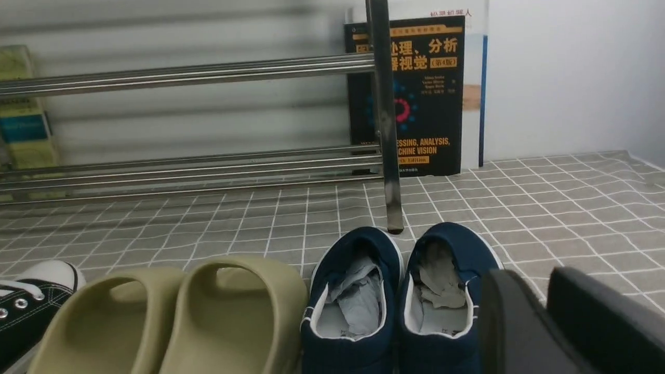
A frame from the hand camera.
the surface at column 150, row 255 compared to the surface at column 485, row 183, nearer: surface at column 150, row 255
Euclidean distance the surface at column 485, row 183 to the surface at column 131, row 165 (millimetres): 609
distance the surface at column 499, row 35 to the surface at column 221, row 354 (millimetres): 672
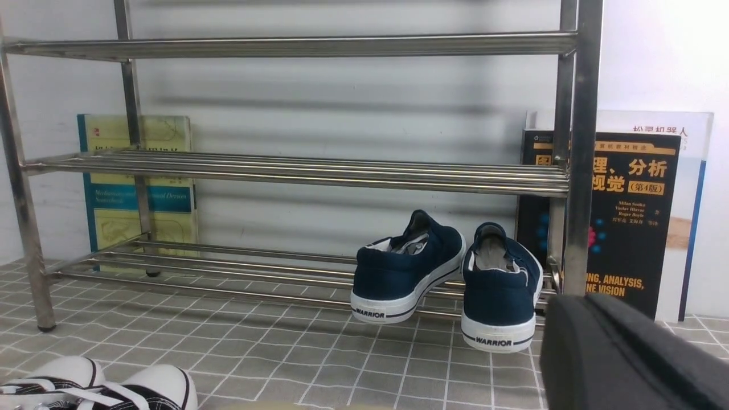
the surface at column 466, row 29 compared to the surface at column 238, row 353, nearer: surface at column 238, row 353
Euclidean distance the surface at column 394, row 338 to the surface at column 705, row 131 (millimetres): 518
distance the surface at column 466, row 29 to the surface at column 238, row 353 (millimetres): 562
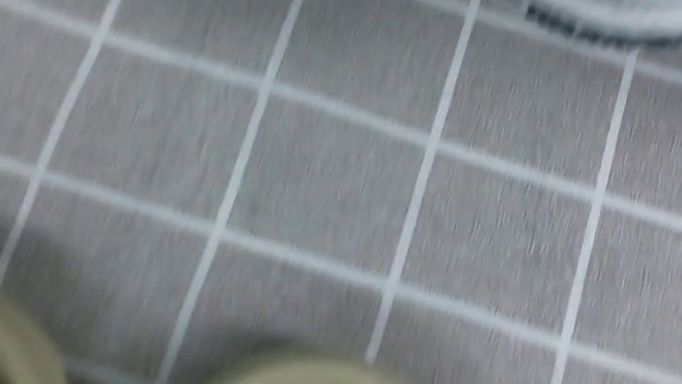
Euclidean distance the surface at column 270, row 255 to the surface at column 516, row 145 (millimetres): 78
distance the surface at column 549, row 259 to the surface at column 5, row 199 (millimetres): 156
